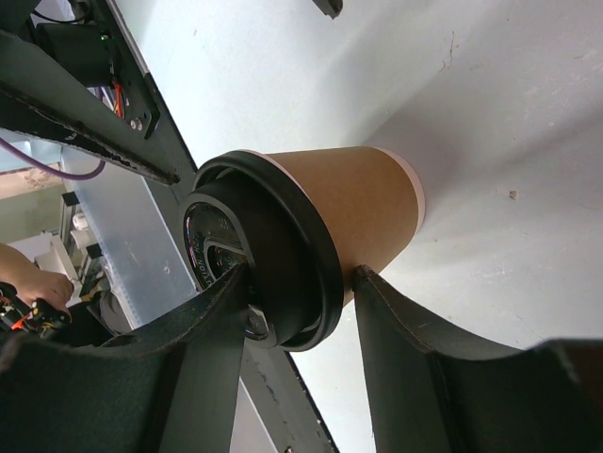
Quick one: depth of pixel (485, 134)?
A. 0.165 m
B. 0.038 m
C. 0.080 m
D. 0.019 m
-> A.
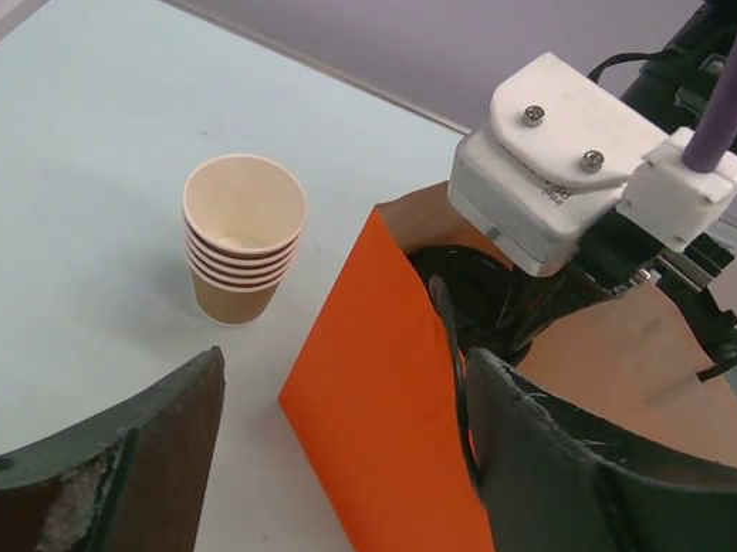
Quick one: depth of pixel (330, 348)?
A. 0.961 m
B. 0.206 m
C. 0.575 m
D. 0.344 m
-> D.
